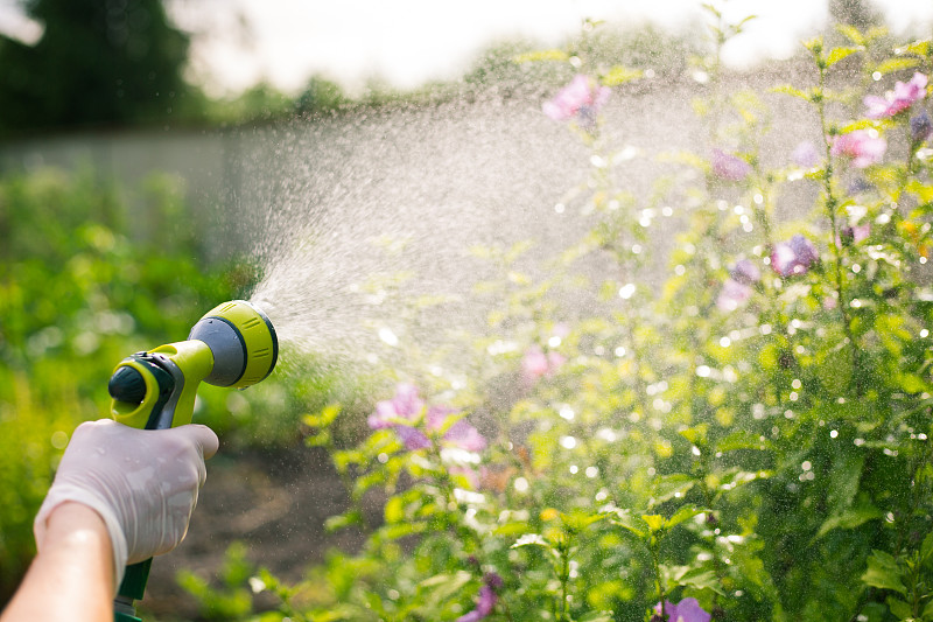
What's the z-distance of the green and yellow spray nozzle near <177, 382> from the camera, in metres?
~0.656 m
i need the depth for the white gardening glove
Answer in metres.
~0.623 m
Pixel <665, 354> — depth, in metres?
~0.780 m
distance from camera to pixel <542, 135>, in metres?
~0.884 m
The white gardening glove near <133, 484> to the green and yellow spray nozzle near <177, 382>, how far, in metres?
~0.071 m
What is the Euclidean distance between pixel <665, 354> and pixel <650, 452>, in metres?
~0.079 m
